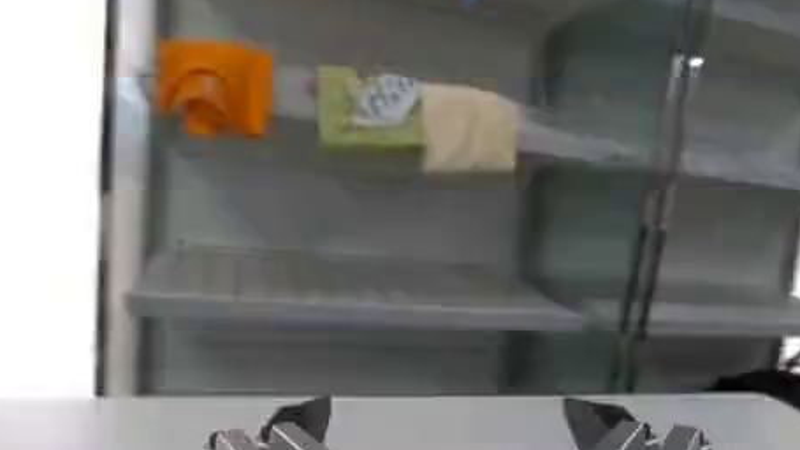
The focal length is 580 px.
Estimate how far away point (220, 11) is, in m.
1.29
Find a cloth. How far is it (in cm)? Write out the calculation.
Pixel: (215, 74)
Edge pixels: (156, 87), (271, 91)
Size in the image = sqrt((271 - 156)^2 + (91 - 87)^2) = 115 px
Actual size: about 17.9 cm
Distance = focal length * actual size / size in the image = 580 * 17.9 / 115 = 90.3 cm
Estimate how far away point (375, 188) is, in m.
1.44
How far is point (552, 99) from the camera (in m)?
1.49
